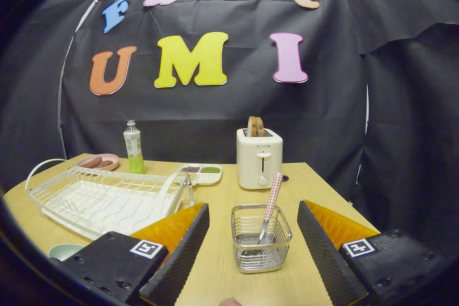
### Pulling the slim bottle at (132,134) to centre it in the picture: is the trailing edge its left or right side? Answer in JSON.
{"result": "left"}

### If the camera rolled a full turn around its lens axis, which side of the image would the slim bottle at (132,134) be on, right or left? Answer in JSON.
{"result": "left"}

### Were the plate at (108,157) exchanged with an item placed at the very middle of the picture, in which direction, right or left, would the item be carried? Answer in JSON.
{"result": "left"}

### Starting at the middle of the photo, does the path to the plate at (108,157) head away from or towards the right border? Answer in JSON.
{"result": "away from"}

